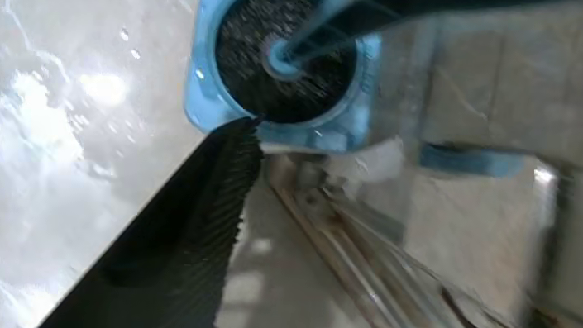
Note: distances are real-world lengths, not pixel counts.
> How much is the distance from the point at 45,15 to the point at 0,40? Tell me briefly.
Straight line: 3.6 centimetres.
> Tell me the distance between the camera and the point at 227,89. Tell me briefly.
Somewhere near 28.1 centimetres.
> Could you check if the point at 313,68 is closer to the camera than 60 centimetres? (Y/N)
Y
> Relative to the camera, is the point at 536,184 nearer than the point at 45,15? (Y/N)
Y
